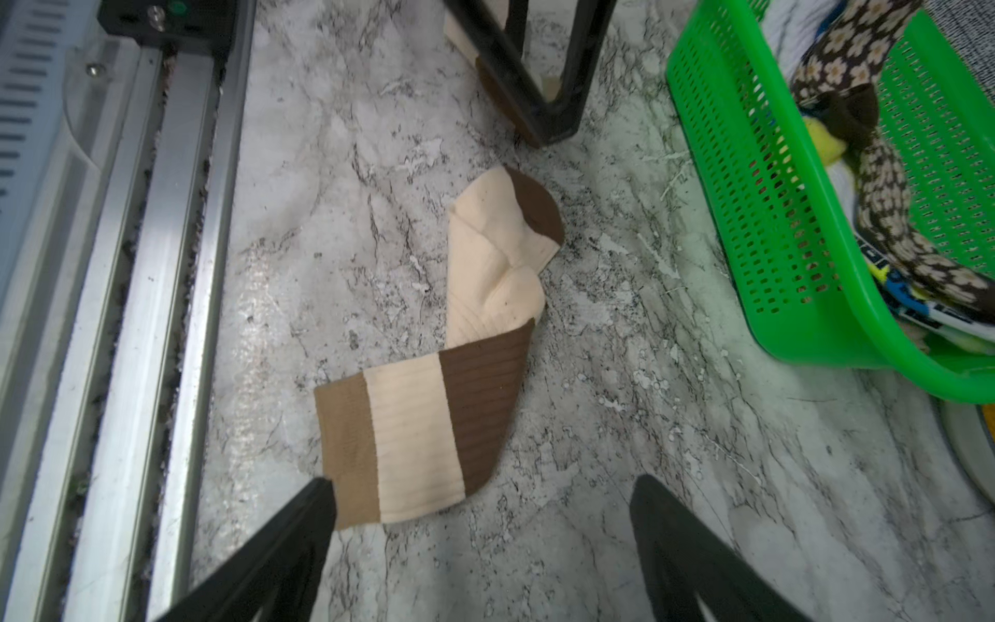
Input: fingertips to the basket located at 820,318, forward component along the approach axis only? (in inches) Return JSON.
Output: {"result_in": 5.5}
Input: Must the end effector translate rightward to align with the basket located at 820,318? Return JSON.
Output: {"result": true}
